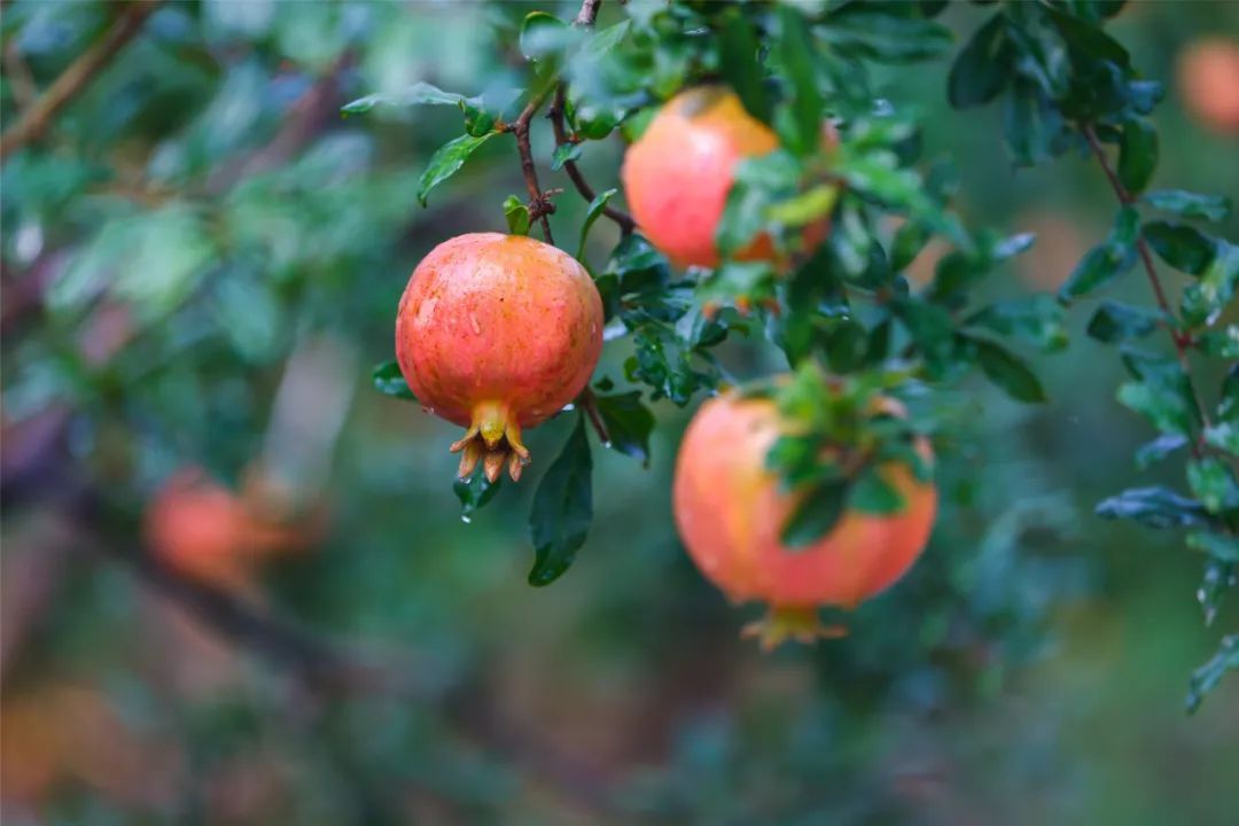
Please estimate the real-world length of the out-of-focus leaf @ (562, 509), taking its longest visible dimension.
57 mm
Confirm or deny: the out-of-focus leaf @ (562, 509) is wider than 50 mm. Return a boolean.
false
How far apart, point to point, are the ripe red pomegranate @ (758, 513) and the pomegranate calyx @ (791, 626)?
68 mm
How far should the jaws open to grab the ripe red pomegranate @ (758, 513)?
86 mm
